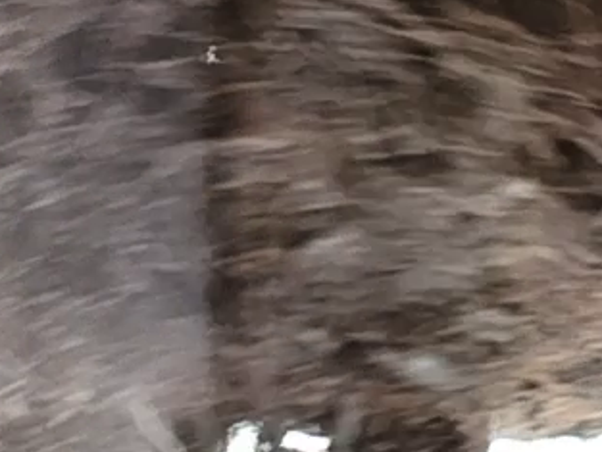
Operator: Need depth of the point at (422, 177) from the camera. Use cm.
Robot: Approx. 11.1cm
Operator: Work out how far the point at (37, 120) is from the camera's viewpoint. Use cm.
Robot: Approx. 12.1cm
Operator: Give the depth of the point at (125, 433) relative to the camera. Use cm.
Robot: Approx. 13.2cm
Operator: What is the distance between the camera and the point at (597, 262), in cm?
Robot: Approx. 10.9cm
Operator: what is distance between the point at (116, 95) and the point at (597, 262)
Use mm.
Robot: Approx. 92mm
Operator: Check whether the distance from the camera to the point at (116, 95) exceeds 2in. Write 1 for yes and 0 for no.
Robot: 1
